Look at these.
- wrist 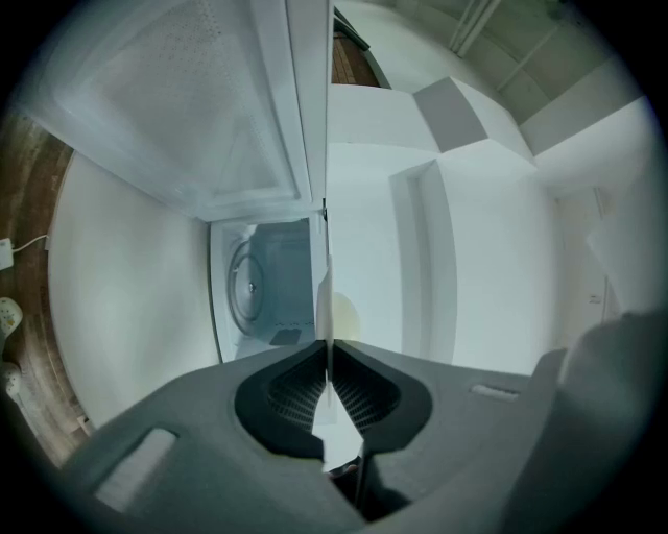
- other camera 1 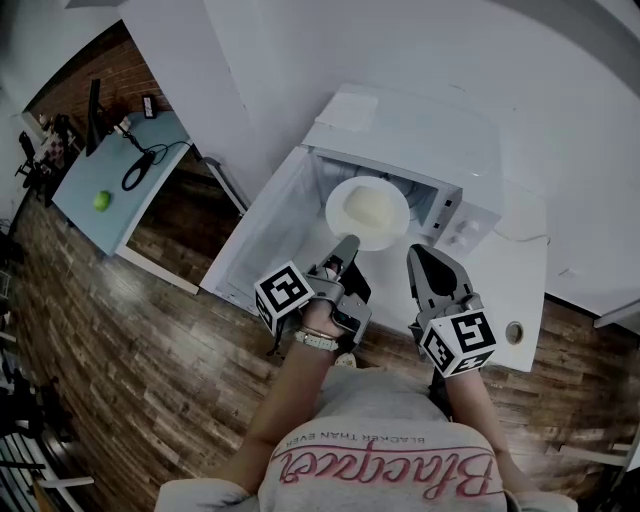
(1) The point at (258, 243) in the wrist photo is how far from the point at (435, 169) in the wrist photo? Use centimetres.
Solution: 73.5
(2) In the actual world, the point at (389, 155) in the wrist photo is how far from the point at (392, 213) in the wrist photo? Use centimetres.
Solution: 24.1
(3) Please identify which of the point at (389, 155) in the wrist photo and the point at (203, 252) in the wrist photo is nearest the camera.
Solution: point at (203, 252) in the wrist photo
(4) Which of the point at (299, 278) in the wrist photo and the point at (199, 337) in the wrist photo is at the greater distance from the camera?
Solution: point at (299, 278) in the wrist photo
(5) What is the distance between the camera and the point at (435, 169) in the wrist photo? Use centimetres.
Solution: 52.3
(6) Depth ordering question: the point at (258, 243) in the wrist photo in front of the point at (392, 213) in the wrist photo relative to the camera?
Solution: Yes
